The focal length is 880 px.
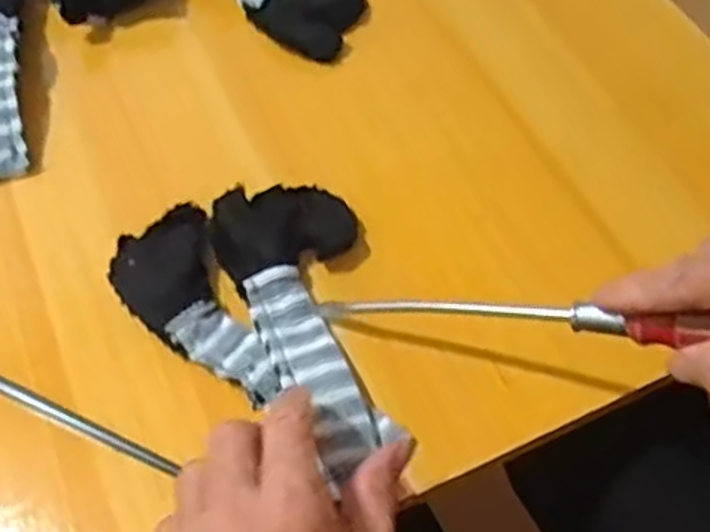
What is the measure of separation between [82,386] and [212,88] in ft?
0.69

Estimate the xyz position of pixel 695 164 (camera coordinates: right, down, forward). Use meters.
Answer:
(0.196, -0.058, 0.497)

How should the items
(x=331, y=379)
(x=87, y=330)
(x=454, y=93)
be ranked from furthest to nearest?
(x=454, y=93) > (x=87, y=330) > (x=331, y=379)

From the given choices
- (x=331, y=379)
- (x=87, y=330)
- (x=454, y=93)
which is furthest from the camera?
(x=454, y=93)

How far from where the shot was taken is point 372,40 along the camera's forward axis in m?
0.58

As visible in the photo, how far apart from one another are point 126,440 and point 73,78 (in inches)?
10.59

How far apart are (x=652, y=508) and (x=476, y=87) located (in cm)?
26.7

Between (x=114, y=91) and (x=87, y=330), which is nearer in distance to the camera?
(x=87, y=330)

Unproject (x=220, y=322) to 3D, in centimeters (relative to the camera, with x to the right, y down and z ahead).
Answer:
(-7.0, 2.9, 46.0)

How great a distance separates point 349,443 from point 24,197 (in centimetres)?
25.6

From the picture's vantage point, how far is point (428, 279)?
472 mm

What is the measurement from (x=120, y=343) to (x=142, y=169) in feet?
0.39

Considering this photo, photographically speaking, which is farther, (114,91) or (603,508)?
(114,91)

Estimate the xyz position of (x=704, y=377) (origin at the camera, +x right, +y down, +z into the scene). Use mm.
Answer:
(134, 43, 332)

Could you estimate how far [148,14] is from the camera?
2.036 ft

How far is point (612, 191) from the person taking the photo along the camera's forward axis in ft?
1.60

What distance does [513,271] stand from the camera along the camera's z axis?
0.47 m

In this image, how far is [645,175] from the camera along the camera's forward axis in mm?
493

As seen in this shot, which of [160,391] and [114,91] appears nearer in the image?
[160,391]

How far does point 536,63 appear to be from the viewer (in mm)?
554

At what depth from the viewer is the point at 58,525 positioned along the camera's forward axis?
0.42 metres

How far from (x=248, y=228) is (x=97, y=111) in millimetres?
151

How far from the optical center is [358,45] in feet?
1.88
